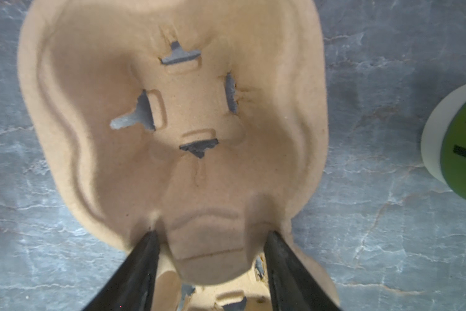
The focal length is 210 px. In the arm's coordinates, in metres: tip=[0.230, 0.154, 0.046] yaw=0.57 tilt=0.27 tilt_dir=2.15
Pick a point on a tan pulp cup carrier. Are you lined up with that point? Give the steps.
Tan pulp cup carrier: pixel (184, 90)
Spot straight below the gripper: (209, 244)
Error right in the image ≈ -0.013 m
Error up in the image ≈ 0.063 m
Image right, in the arm's axes = (cos(yaw), sin(yaw)) = (cos(0.57), sin(0.57)) = (0.842, 0.540)
Image up, in the arm's axes = (-sin(yaw), cos(yaw)) = (-0.540, 0.842)
Move = error right × image right + error up × image up = -0.013 × (0.842, 0.540) + 0.063 × (-0.540, 0.842) = (-0.045, 0.046) m
New position = tip + move = (0.230, 0.154) + (-0.045, 0.046) = (0.185, 0.200) m
Distance to move = √((-0.045)² + 0.046²) = 0.064 m
Lined up (within 0.02 m)? 0.064 ≥ 0.02, so no
